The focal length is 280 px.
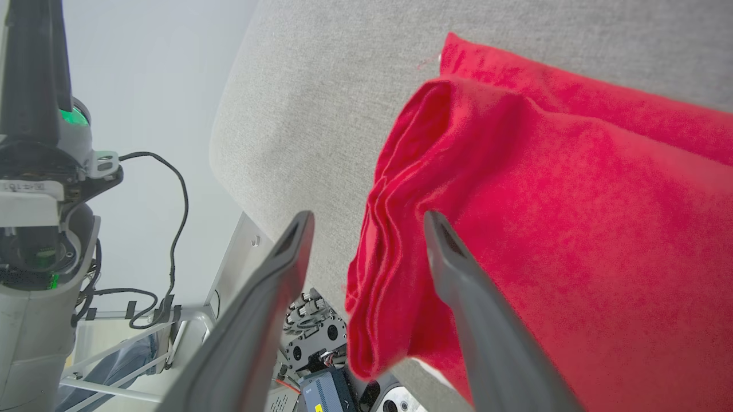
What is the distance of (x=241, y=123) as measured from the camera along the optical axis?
0.392 metres

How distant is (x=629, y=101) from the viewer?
11.4 cm

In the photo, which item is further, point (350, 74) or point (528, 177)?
point (350, 74)

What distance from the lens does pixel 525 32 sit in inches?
6.08

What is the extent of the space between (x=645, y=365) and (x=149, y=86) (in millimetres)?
838

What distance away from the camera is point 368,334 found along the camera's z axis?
0.140m

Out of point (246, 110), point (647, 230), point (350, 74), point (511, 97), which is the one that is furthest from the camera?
point (246, 110)

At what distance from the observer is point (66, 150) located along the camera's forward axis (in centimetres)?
15.0

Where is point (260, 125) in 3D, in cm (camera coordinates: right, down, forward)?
(-12.9, -9.8, 35.2)

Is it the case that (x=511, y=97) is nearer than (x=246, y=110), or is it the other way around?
(x=511, y=97)

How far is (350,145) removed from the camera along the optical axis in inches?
9.30

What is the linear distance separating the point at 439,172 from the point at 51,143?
20.1cm

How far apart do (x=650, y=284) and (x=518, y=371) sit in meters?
0.092

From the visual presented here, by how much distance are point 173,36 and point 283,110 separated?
0.473 meters

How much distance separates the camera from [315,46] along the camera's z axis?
0.976 ft

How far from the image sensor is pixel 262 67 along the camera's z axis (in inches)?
15.17

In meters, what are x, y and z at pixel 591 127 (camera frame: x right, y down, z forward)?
(0.098, -0.033, 0.118)
